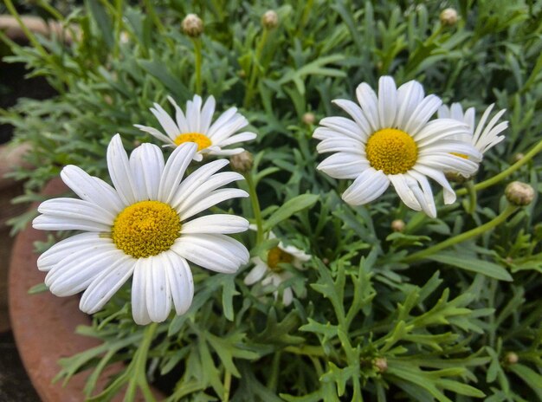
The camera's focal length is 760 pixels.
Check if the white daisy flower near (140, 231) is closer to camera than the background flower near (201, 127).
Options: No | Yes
Yes
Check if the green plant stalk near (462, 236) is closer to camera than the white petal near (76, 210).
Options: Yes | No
No
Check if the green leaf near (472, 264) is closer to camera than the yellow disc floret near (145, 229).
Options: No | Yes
No
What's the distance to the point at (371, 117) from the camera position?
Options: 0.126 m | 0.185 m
0.185 m
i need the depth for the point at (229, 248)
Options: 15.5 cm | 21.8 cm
15.5 cm
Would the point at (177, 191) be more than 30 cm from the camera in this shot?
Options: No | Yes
No
